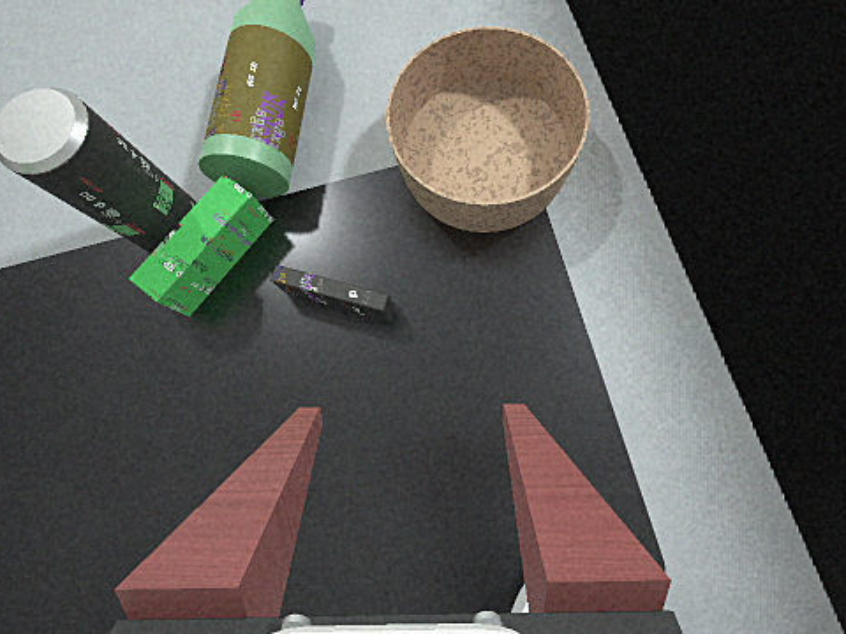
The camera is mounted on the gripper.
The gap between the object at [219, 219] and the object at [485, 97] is 4.0 in.
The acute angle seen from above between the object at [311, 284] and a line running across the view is 17 degrees.
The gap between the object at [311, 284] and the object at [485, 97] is 2.8 in.
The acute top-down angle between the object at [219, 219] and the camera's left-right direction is 52 degrees.
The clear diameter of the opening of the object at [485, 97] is 5.3 in.
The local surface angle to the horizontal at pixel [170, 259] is 0 degrees.
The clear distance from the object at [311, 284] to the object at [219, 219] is 1.7 in.
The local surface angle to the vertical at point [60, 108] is 89 degrees.
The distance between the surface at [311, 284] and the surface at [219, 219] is 3.1 in.
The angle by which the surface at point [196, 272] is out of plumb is 1 degree.
